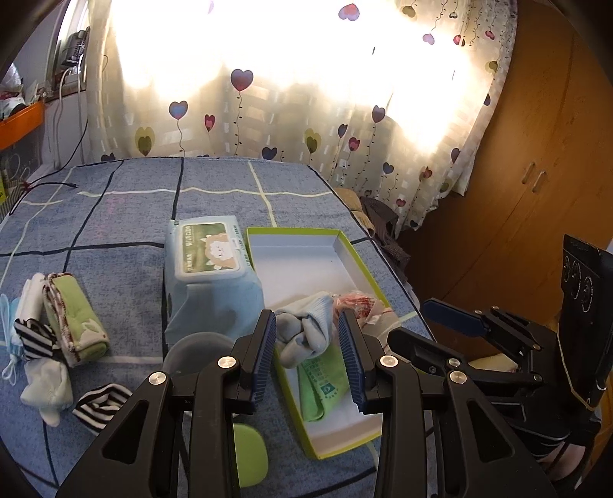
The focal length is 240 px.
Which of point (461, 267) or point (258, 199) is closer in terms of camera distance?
point (258, 199)

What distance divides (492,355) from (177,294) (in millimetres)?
1059

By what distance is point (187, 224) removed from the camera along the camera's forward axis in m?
0.237

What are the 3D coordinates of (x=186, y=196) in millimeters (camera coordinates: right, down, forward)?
(-210, -108, 373)

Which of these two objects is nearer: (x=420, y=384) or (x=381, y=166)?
(x=420, y=384)

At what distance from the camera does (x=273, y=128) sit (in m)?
0.567

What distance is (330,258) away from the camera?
36.6cm

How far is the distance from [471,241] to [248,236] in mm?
891

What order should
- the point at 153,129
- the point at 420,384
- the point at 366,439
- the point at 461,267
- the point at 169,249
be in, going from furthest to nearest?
1. the point at 461,267
2. the point at 153,129
3. the point at 169,249
4. the point at 366,439
5. the point at 420,384

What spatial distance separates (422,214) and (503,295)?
492 millimetres

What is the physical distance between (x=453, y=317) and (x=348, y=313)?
10.7 centimetres

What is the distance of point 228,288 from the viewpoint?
19.2 cm

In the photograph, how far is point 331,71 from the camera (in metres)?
0.509

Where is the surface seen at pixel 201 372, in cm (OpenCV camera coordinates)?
(-3.6, 4.1, 7.0)

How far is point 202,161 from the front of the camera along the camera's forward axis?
18.95 inches

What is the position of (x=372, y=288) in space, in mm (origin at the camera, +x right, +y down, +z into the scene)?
(91, 42, 307)

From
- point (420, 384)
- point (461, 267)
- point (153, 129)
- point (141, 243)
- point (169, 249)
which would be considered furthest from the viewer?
point (461, 267)

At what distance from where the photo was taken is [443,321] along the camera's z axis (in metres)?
0.163

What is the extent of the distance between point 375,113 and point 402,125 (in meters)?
0.118

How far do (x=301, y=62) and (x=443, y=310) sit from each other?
0.648 metres

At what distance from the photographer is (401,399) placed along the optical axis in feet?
0.191

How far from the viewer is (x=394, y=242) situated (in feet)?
2.860

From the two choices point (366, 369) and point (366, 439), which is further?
point (366, 439)
